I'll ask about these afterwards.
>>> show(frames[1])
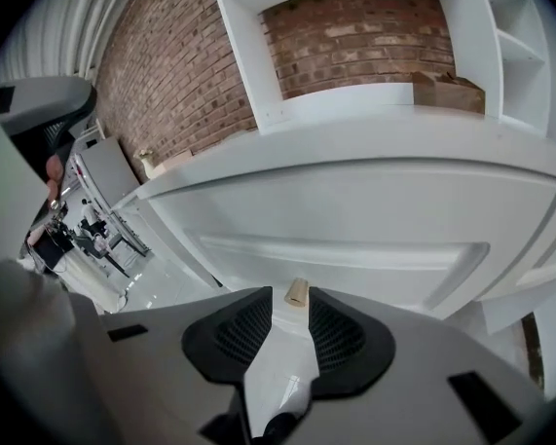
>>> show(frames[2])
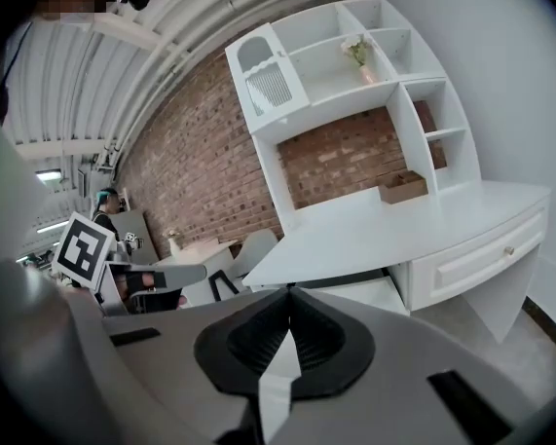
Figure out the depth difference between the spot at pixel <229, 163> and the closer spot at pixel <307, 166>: The spot at pixel <229, 163> sits 0.202 m further back.
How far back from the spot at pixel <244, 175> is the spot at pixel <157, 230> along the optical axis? About 0.715 m further away.
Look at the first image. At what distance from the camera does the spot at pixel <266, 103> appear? 0.395 m.
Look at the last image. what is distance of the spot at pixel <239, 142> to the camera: It's roughly 1.014 m from the lens.
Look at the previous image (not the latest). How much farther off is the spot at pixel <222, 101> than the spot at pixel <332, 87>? The gap is 0.200 m.
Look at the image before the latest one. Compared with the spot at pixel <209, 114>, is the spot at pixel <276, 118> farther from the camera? Nope
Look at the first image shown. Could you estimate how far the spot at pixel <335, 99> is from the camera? Somewhere near 0.417 m.
